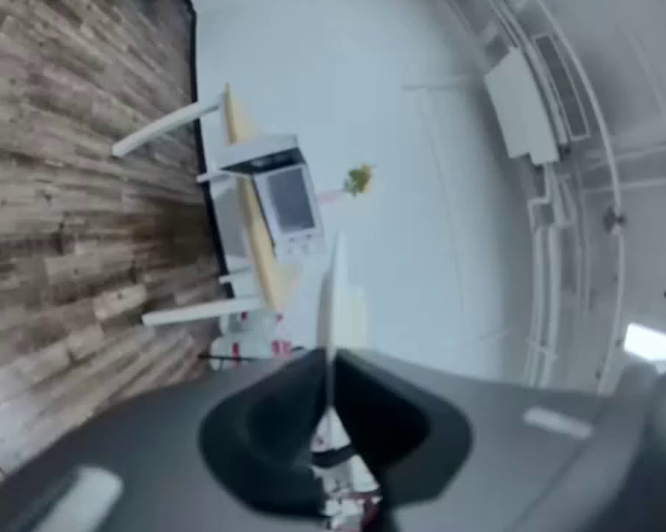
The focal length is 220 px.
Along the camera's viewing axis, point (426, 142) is 6 ft out.
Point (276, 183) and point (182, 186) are 3 ft apart.
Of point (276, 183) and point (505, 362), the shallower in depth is point (276, 183).
